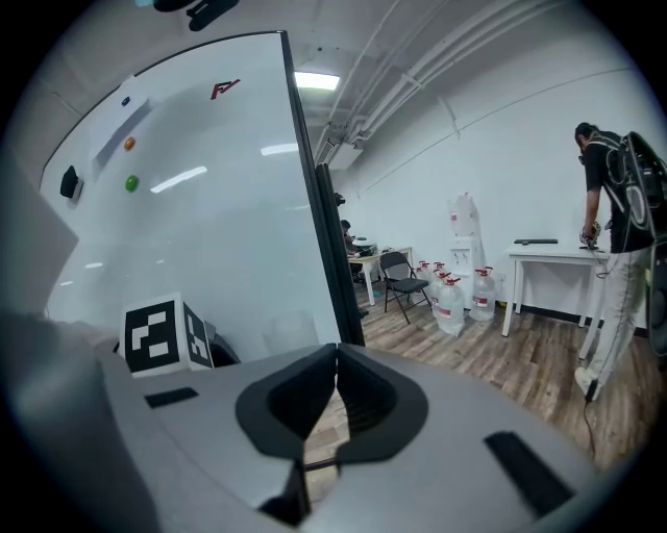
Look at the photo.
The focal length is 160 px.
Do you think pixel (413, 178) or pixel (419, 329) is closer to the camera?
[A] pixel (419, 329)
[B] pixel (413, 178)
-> A
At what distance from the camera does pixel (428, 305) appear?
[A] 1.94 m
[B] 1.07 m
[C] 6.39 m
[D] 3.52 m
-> A
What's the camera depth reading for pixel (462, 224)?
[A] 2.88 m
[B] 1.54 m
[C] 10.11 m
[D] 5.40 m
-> B
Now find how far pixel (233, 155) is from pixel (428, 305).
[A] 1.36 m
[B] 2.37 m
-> B
